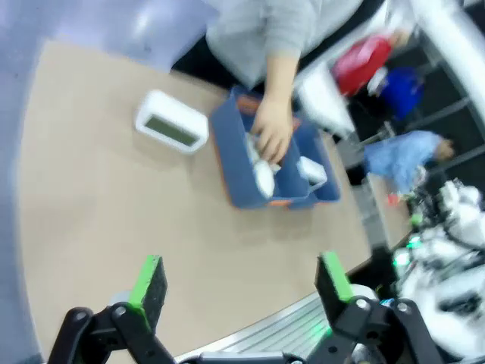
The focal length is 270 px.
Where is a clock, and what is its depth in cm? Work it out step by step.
Position in the image: (172, 122)
Edges: (139, 106), (207, 140)
Apparent span = √((207 − 139)² + (140 − 106)²) = 76 px
Actual span ≈ 14.5 cm
Distance from the camera = focal length × actual span ÷ apparent span = 270 × 14.5 ÷ 76 = 51.5 cm
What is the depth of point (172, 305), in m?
0.411
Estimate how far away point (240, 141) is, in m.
0.565
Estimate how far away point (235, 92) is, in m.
0.618
